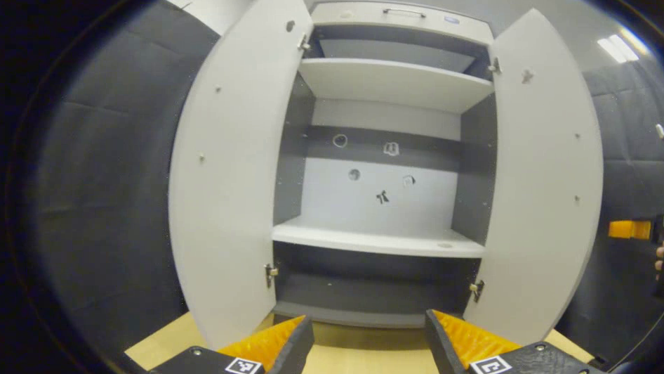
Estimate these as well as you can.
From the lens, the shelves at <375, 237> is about 497mm away.
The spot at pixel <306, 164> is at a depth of 730mm.
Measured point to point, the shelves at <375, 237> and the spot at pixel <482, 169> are 344mm apart.
